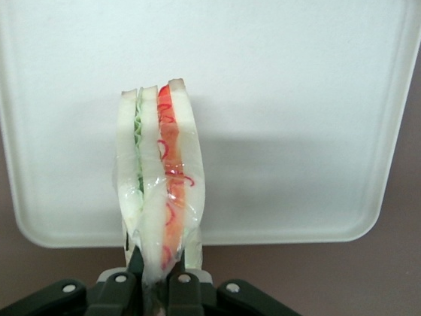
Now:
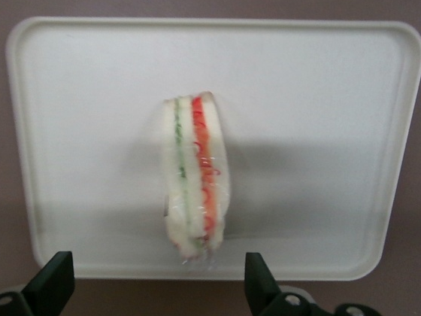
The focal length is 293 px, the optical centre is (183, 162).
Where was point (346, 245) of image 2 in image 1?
[345, 206]
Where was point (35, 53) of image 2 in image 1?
out of view
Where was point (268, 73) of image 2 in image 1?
[268, 20]
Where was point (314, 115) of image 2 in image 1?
[315, 67]
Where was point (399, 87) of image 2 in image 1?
[402, 36]
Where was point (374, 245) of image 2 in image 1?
[372, 205]
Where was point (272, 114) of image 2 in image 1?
[271, 66]
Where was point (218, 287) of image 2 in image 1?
[215, 254]
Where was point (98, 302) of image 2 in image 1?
[88, 275]
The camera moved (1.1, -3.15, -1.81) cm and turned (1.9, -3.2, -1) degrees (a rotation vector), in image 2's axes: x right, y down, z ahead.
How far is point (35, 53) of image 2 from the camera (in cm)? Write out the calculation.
Same point in image 1: out of view, so can't triangulate
Depth by eye ≈ 27.2 cm
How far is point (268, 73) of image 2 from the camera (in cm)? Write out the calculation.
Same point in image 1: (268, 20)
Lens distortion: small
Without the rotation = (268, 20) rotated by (-1.9, 3.2, 1) degrees = (287, 31)
Disparity in y = 31 - 73 = -42 px
Pixels from centre = 31 - 162 = -131 px
Depth = (focal length · move down - pixels from centre · move ahead) / disparity = (293 · (-3.15) - (-131) · (-1.81)) / (-42) = (-922.95 - 237.11) / (-42) = -1160.06 / (-42) = 27.6 cm
